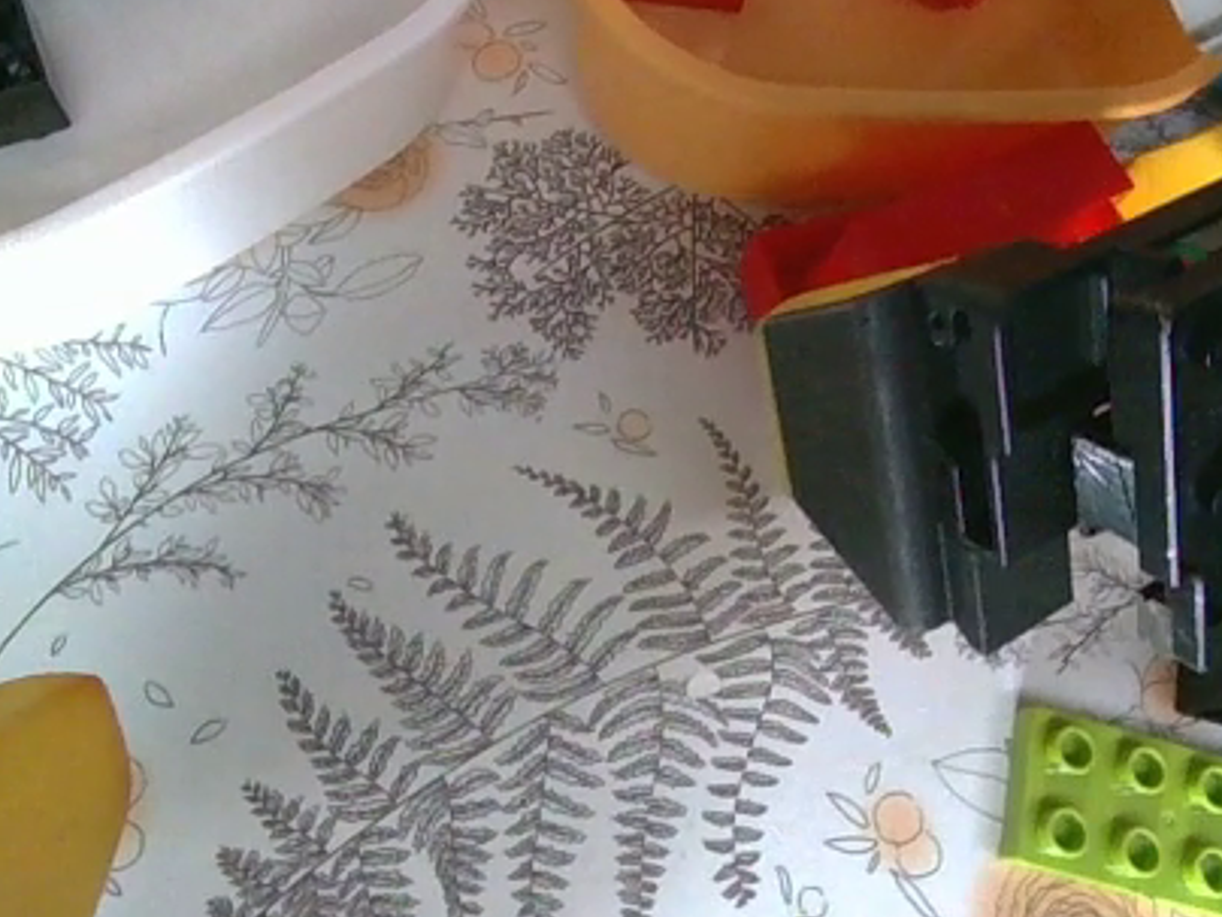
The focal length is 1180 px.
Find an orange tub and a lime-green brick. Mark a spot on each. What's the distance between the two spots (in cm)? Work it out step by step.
Orange tub: pixel (833, 92), depth: about 23.5 cm
Lime-green brick: pixel (1169, 821), depth: about 24.2 cm
Gap across the image: about 16.5 cm
Depth gap = 24.2 - 23.5 = 0.7 cm
Total distance = sqrt(gap across the image^2 + depth gap^2) = sqrt(16.5^2 + 0.7^2) = 16.5 cm
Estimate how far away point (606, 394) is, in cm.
27.1
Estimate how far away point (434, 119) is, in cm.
29.2
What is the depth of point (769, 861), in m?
0.24
